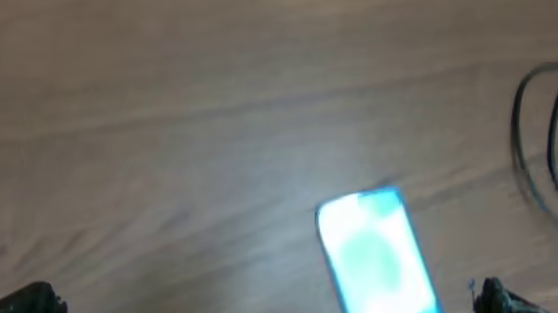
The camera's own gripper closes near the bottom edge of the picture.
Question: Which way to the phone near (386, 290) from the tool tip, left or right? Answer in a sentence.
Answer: Aligning the TCP with the phone near (386, 290) requires a shift to the right.

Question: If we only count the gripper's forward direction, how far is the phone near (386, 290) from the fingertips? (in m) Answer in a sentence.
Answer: Ignoring sideways offset, the phone near (386, 290) is ahead of the fingertips along the approach axis by 0.197 meters.

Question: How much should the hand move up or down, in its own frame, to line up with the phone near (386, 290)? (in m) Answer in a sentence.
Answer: For the arm to point straight at the phone near (386, 290), its up/down shift in the gripper's frame is 0.182 meters down.

